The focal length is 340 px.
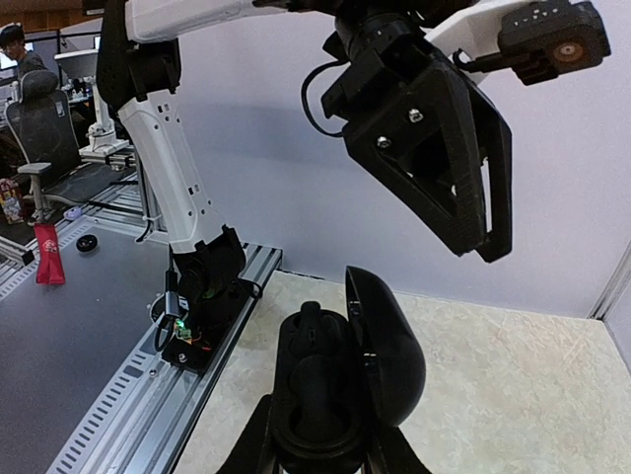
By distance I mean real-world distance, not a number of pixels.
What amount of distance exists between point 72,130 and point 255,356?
7.534ft

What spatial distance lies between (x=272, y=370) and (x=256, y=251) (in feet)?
0.93

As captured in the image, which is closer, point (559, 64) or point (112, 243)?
point (559, 64)

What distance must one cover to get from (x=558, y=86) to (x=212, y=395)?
2.198 feet

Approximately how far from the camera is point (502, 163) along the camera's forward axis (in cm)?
15.7

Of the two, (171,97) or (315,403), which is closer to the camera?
(315,403)

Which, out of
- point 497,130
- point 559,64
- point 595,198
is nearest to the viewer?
point 559,64

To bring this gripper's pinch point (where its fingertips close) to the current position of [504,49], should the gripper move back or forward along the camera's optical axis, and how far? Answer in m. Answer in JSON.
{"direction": "forward", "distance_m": 0.032}

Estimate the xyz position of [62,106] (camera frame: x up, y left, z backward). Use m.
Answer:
(0.878, 1.728, -1.715)

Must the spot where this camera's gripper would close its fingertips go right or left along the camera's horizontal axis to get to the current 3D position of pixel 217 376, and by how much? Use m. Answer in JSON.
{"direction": "left", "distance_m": 0.132}

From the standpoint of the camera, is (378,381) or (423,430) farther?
(423,430)

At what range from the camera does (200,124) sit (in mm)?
573

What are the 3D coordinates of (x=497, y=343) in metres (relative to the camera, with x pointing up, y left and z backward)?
(-0.177, -0.298, -0.482)

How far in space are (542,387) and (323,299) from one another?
0.39 metres

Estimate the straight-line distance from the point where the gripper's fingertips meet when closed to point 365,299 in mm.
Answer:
37

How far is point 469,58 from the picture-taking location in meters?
0.15

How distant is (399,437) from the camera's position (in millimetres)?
63

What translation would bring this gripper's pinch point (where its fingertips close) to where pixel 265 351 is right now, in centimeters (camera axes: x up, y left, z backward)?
(-10.9, 7.3, -35.7)

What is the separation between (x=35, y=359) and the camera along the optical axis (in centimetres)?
35.6

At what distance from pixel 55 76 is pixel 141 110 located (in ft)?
7.12

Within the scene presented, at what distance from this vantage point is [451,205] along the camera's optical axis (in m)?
0.14

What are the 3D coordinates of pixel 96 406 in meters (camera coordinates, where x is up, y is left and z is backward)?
(-0.216, 0.280, -0.325)

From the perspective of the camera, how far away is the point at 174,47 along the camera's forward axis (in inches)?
13.46

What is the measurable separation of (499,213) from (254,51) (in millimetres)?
479

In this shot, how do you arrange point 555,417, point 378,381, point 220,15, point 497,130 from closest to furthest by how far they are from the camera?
point 378,381 → point 497,130 → point 220,15 → point 555,417

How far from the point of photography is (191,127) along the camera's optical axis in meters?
0.58

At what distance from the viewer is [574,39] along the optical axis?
0.10 m
